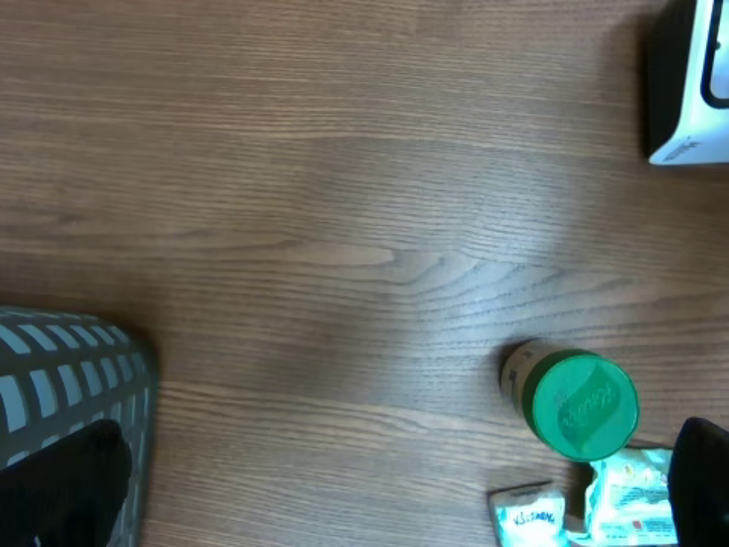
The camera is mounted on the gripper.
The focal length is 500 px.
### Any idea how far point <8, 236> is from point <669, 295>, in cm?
52.9

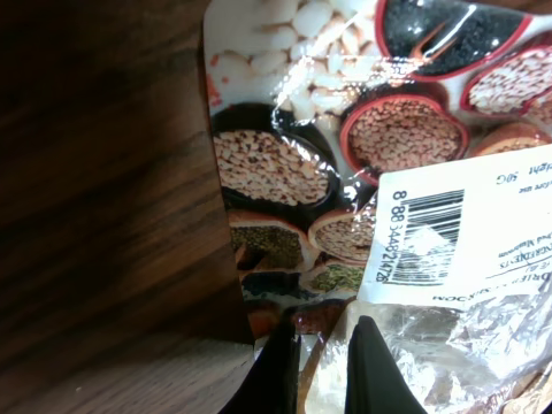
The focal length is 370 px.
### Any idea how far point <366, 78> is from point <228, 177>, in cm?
2.9

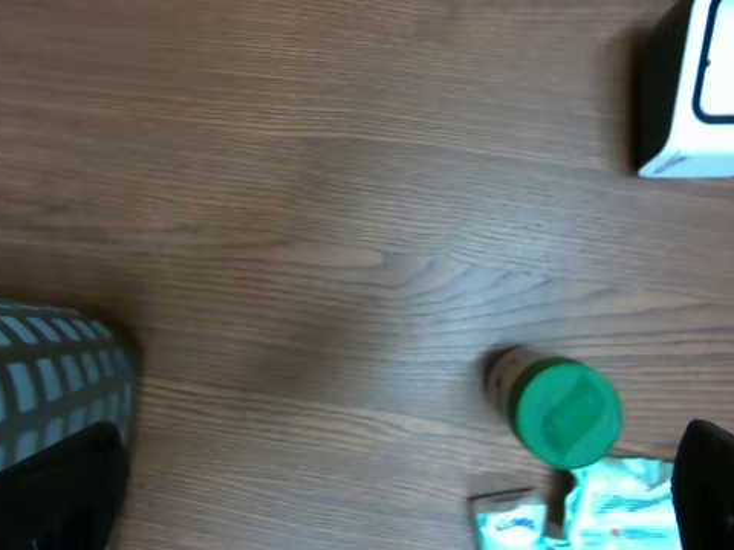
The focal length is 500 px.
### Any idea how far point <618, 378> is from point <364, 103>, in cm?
29.3

